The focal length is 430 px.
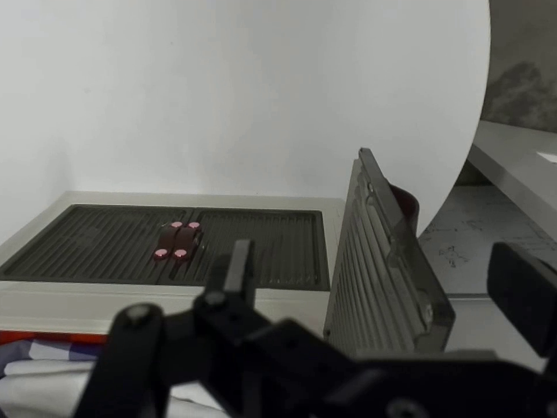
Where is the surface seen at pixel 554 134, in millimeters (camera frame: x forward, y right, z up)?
(1345, 887, 238)

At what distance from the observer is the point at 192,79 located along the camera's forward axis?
0.634 metres

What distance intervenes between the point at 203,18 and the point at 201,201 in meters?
0.270

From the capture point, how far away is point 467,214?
3.803 ft

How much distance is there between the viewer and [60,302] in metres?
0.450

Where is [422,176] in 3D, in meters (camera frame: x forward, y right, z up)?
(0.673, 0.229, 0.051)

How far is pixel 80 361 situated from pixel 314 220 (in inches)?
13.46

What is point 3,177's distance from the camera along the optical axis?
72.6 cm

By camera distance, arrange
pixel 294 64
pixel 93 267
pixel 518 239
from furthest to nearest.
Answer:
pixel 518 239, pixel 294 64, pixel 93 267

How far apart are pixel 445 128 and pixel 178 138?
1.349ft

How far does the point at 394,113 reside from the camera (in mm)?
633

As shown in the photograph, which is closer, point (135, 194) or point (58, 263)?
point (58, 263)

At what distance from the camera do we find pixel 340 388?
0.079 m

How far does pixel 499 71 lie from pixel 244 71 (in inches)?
40.52

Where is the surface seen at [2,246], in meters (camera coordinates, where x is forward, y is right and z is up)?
(0.562, -0.357, -0.048)

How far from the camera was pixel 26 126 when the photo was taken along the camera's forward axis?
685mm

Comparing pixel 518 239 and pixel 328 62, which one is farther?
pixel 518 239

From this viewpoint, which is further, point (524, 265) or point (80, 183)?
point (80, 183)

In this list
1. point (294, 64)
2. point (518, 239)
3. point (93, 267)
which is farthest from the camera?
point (518, 239)

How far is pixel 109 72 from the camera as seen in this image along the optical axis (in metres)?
0.639

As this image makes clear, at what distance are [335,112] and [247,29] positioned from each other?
172 millimetres

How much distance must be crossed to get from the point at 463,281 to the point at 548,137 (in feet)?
2.333

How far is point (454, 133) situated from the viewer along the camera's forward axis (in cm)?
63.8
